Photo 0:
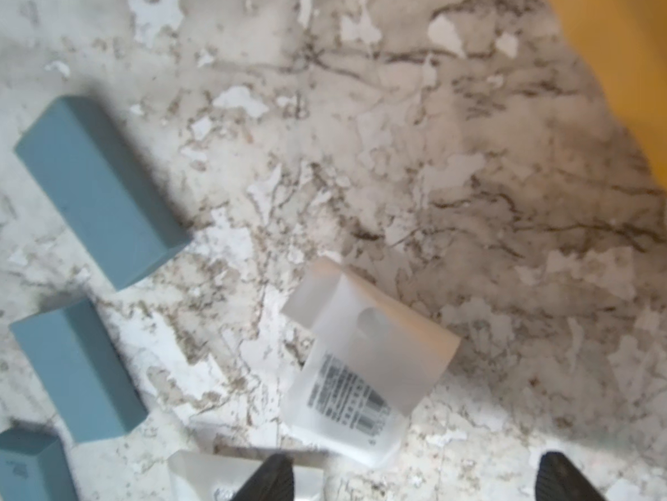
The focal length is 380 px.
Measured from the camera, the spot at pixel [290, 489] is 0.098 m away.
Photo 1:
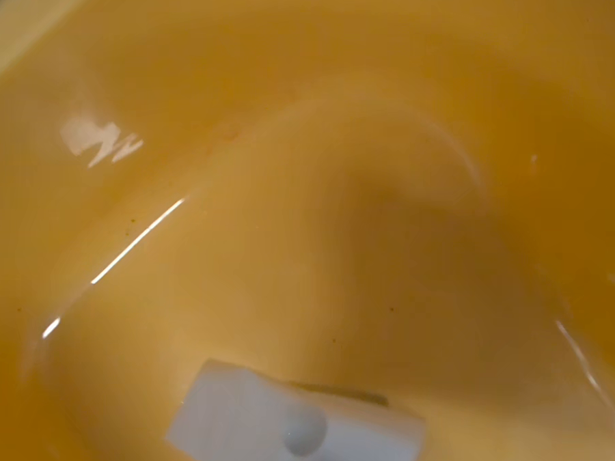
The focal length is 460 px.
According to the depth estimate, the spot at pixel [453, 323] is 0.111 m from the camera.
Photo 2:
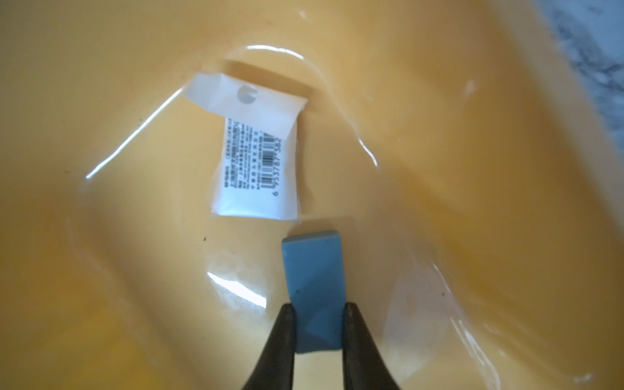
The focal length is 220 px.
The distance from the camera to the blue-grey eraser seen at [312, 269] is 0.091 m.
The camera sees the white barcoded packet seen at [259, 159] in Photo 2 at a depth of 0.087 m.
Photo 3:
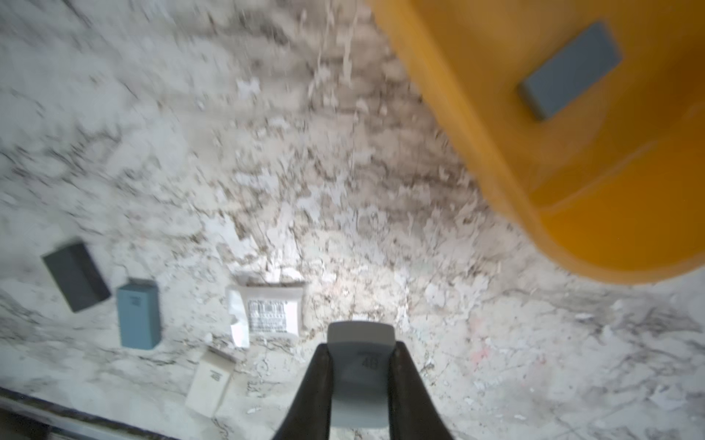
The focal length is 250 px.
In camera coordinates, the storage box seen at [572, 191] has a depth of 0.152 m.
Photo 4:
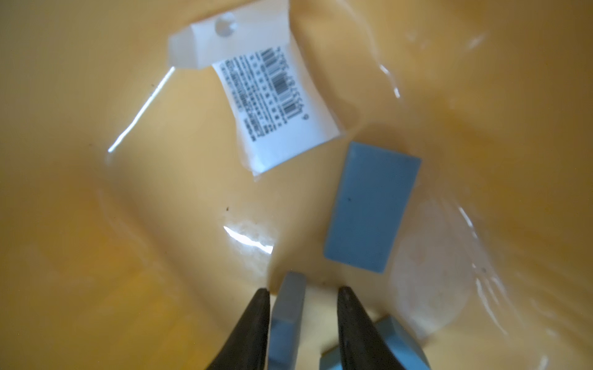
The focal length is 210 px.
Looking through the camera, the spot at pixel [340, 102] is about 0.078 m away.
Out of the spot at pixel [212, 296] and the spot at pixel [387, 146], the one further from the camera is the spot at pixel [212, 296].
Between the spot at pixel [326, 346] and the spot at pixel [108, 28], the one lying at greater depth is the spot at pixel [326, 346].
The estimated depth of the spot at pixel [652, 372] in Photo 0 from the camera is 0.082 m.
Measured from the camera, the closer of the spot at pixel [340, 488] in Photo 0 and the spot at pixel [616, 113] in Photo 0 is the spot at pixel [616, 113] in Photo 0.
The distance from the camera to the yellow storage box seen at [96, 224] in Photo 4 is 0.095 m.
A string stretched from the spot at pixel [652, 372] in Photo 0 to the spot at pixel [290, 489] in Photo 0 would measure 0.097 m.
